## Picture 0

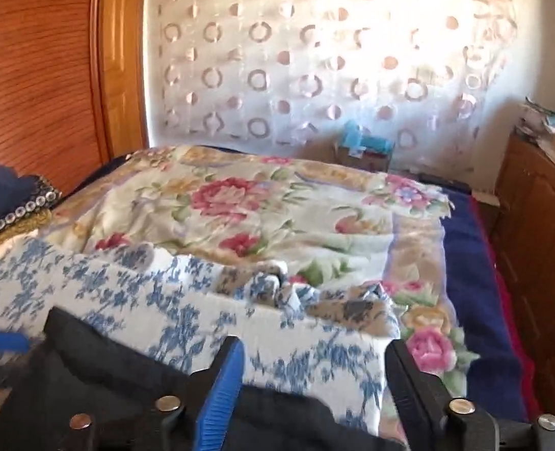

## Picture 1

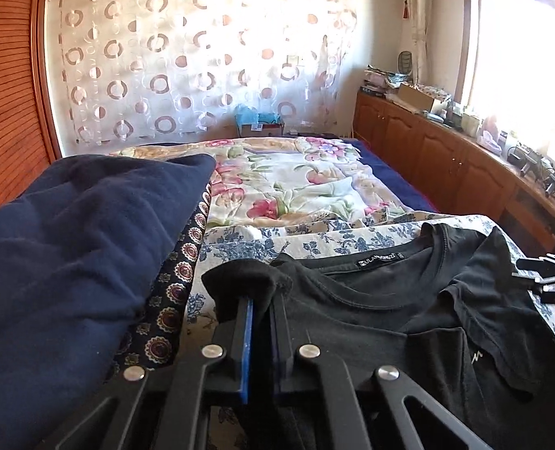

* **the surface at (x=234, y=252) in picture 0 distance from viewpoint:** 776 mm.
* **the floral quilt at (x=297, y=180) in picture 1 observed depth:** 964 mm.
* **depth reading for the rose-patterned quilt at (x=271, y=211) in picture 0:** 980 mm.
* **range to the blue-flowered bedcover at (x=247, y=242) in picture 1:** 268 mm.
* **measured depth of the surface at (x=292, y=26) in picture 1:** 1431 mm.
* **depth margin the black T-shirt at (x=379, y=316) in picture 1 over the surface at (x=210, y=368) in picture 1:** 126 mm.
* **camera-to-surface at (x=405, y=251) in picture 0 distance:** 800 mm.
